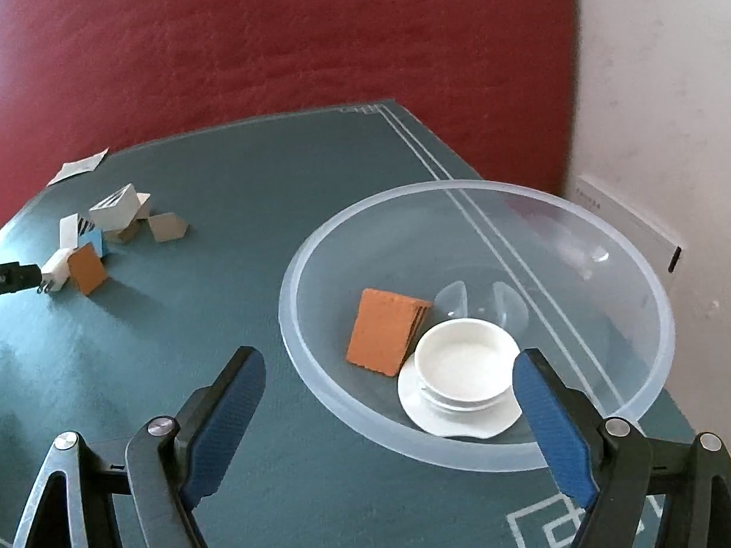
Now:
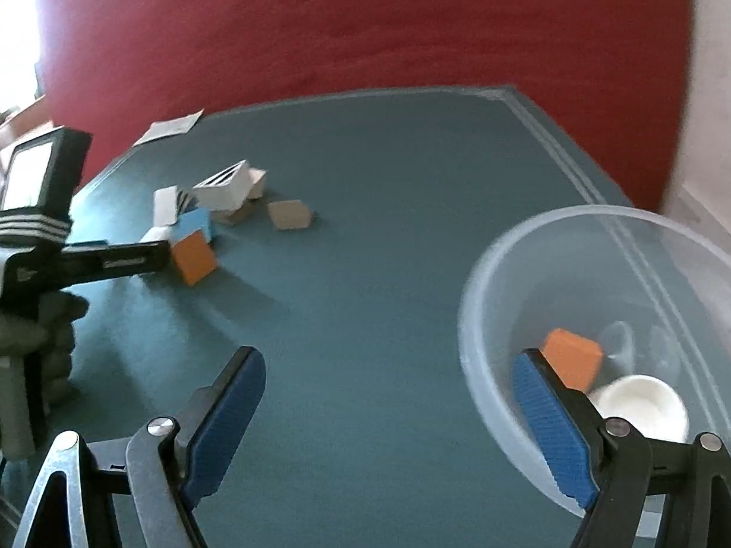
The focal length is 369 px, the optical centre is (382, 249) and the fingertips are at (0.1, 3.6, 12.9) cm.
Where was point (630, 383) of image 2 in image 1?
[451, 327]
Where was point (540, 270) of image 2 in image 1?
[376, 245]
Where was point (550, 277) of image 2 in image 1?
[388, 251]
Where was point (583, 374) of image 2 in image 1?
[398, 326]
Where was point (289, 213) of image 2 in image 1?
[165, 225]
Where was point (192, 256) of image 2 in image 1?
[85, 270]
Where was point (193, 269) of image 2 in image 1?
[86, 281]
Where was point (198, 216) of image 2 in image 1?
[92, 237]
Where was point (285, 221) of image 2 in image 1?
[163, 233]
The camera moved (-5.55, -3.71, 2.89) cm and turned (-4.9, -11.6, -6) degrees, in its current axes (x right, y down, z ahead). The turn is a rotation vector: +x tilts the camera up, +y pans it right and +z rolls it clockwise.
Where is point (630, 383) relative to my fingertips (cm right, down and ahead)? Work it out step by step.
Match in image 1: (451, 327)
Lens distortion: too large to triangulate
Depth by eye ≈ 14.8 cm
Right of the camera ≈ 12.6 cm
Down from the camera ≈ 6.8 cm
Offset = (right, down, depth) − fingertips = (12.6, 6.8, 14.8) − (0.1, 3.6, 12.9) = (12.5, 3.2, 1.9) cm
Would closing now pinch that exact spot? no
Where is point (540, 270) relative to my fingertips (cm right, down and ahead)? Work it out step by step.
Match in image 1: (376, 245)
Lens distortion: too large to triangulate
Depth by eye ≈ 23.3 cm
Right of the camera ≈ 10.6 cm
Down from the camera ≈ 1.5 cm
Offset = (right, down, depth) − fingertips = (10.6, 1.5, 23.3) − (0.1, 3.6, 12.9) = (10.5, -2.1, 10.4) cm
Would closing now pinch that exact spot? no
